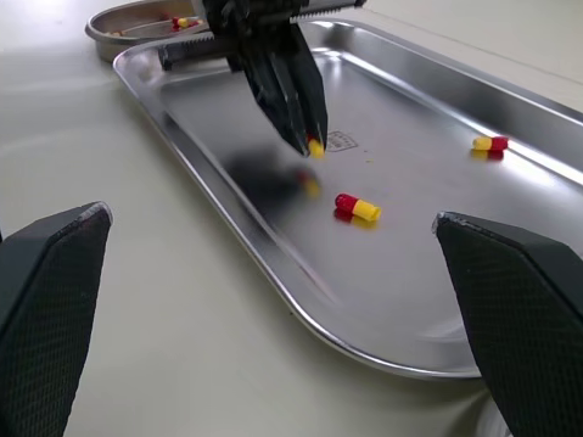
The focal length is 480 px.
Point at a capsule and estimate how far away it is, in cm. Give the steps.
Location: (347, 202)
Edges: (336, 198), (380, 216)
Span in the image = sqrt((380 - 336)^2 + (216 - 198)^2) = 48 px
Real span: about 2.3 cm
Depth = focal length * real span / span in the image = 480 * 2.3 / 48 = 23.0 cm
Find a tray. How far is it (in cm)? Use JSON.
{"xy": [368, 285], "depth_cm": 19.5}
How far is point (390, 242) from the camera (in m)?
0.216
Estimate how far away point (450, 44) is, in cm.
42.1
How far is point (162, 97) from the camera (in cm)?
34.3
